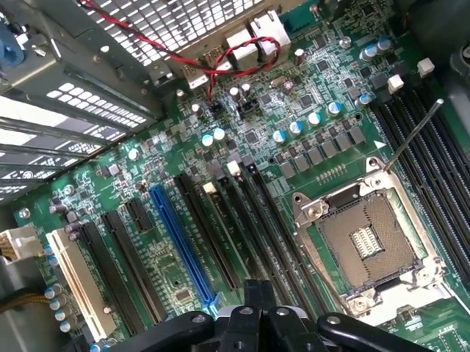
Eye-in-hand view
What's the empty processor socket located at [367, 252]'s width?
1.9 in wide.
